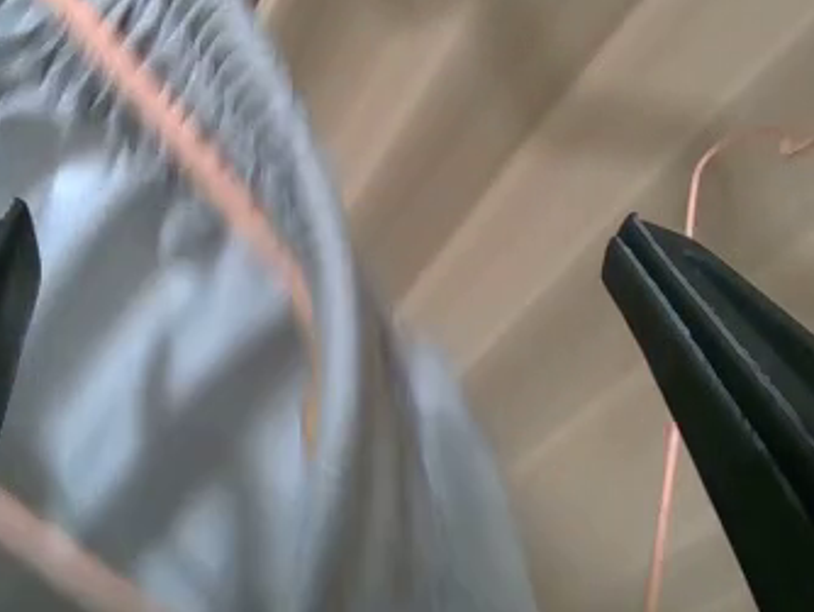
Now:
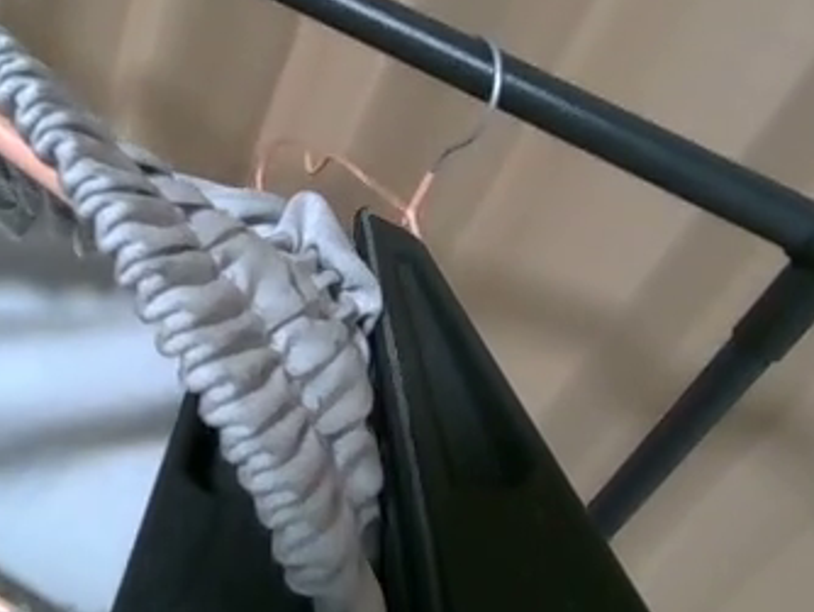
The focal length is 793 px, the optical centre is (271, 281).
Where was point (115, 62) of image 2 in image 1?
out of view
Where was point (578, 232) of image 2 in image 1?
out of view
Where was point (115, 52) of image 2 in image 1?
out of view
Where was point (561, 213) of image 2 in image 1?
out of view
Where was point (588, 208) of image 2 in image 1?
out of view
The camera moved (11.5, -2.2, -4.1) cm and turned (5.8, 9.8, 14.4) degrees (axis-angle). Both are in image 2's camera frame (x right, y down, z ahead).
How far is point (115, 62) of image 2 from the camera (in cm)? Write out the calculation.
Same point in image 1: out of view, so can't triangulate
Depth by eye ≈ 67.5 cm
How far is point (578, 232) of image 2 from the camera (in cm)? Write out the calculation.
Same point in image 1: out of view, so can't triangulate
Depth by eye ≈ 61.8 cm
